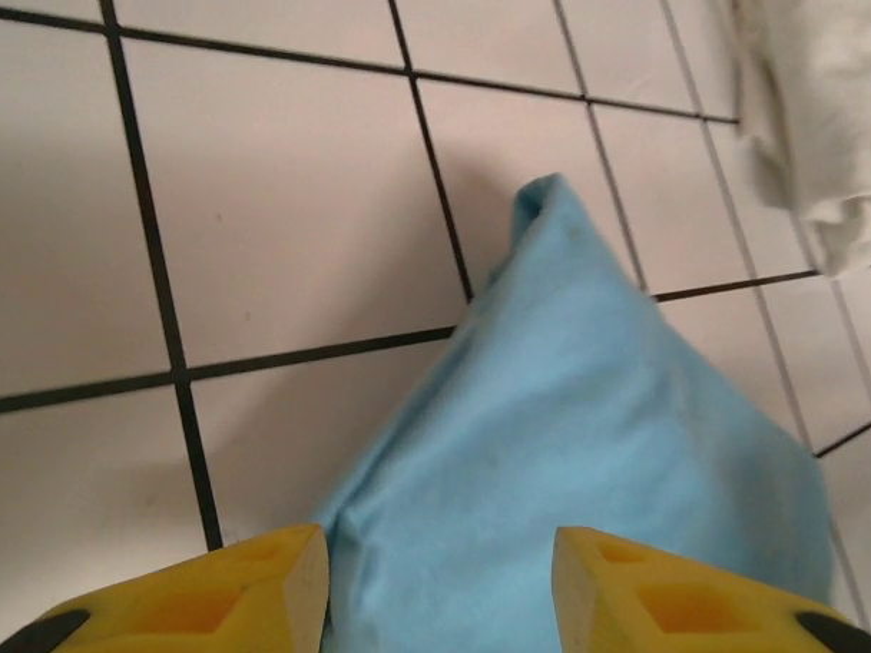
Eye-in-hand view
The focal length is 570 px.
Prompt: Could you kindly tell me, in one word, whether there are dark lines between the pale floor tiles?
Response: Yes

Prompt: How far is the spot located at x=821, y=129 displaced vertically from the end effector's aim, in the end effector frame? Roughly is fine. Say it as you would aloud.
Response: up four centimetres

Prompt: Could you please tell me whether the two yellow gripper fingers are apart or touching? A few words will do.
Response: Apart, with a gap

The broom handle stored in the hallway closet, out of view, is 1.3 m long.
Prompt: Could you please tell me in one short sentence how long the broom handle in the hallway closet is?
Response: The broom handle is 1.3 m long.

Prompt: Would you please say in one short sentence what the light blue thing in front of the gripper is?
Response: It is a piece of light blue fabric.

